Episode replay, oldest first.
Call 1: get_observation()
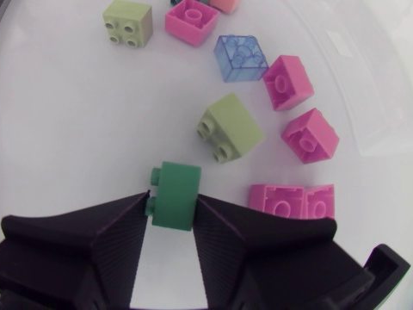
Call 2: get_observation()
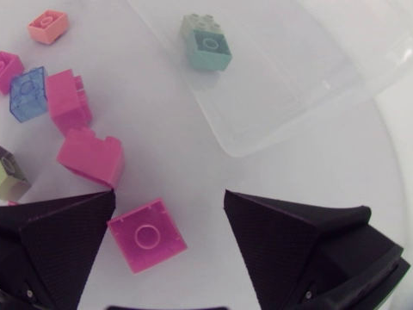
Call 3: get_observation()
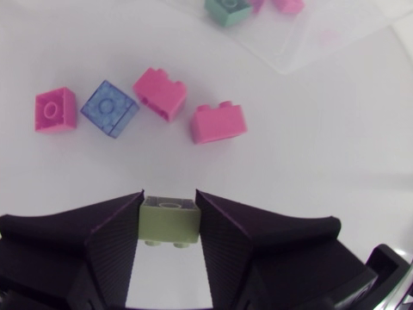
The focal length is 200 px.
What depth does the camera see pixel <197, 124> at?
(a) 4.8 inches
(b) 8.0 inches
a
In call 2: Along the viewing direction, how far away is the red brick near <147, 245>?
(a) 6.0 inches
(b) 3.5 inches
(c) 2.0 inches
b
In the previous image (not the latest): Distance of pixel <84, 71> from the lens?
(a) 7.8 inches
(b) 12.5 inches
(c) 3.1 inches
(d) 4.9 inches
d
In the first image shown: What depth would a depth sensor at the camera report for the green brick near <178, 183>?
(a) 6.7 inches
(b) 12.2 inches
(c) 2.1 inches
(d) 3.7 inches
d
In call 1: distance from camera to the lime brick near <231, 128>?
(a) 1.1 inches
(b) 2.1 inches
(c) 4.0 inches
c
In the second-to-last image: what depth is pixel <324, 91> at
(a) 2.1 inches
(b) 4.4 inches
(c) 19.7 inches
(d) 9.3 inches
d
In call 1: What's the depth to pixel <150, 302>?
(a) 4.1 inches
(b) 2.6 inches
a
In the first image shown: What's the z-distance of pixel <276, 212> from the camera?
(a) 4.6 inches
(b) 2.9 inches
a
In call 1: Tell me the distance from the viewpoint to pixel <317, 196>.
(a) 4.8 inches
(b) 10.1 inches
a
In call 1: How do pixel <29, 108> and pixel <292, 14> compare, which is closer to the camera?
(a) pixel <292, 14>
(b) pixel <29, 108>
b
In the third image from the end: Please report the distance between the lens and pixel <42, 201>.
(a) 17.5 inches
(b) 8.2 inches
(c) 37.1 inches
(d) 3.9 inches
d
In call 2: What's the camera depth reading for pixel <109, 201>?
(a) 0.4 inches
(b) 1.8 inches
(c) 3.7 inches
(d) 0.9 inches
c
